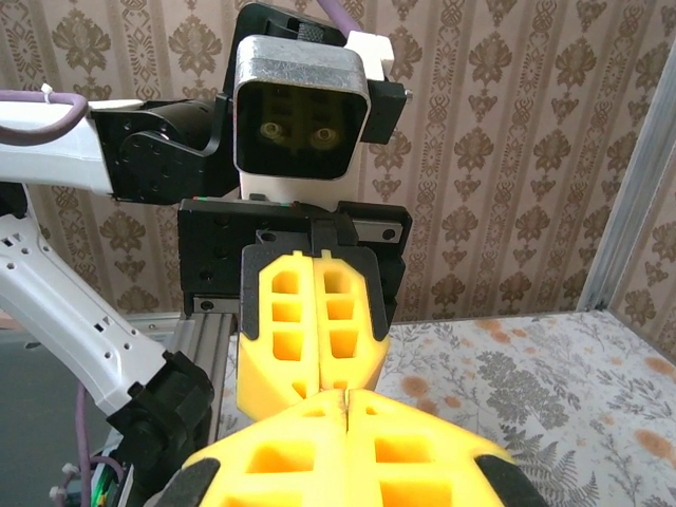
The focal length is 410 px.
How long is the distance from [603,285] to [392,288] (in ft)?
2.632

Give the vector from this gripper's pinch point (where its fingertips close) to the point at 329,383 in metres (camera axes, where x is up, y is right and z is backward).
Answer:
(-0.004, -0.005, -0.032)

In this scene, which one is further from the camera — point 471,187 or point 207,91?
point 471,187

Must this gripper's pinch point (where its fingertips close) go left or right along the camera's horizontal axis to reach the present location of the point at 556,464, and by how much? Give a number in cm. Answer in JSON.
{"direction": "right", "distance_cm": 25.6}

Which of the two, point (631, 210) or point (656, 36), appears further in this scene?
point (631, 210)

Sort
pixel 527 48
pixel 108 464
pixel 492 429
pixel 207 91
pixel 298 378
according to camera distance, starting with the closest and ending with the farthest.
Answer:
pixel 298 378, pixel 108 464, pixel 492 429, pixel 207 91, pixel 527 48

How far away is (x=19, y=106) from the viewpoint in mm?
273

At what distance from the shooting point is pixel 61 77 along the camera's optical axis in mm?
542

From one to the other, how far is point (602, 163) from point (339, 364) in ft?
2.542

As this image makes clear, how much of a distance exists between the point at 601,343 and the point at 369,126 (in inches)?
28.62

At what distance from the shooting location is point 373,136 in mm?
152

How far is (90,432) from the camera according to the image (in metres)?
0.506

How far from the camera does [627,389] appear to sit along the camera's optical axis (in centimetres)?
60.3

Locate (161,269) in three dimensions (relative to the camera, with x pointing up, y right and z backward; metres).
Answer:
(-0.028, -0.302, -0.689)

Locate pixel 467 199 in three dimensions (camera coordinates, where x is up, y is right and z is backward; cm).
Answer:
(9.4, 21.9, -71.6)

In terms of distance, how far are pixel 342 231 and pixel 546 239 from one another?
28.51 inches

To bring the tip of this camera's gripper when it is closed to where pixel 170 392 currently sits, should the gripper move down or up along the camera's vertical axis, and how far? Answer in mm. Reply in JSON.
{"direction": "down", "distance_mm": 95}

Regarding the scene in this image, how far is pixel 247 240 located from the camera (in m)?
0.169

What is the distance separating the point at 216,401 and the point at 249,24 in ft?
1.573

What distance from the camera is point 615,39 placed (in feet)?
2.052

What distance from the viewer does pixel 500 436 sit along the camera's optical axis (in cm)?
52.1

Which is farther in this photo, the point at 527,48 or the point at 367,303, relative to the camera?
the point at 527,48

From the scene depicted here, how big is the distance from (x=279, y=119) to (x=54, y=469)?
1.735ft

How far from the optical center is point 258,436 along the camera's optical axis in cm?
7.1

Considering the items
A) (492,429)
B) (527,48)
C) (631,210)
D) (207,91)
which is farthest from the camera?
(631,210)

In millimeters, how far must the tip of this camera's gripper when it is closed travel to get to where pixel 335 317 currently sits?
55

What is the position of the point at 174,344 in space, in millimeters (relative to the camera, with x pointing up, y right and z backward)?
(-145, -263, -650)
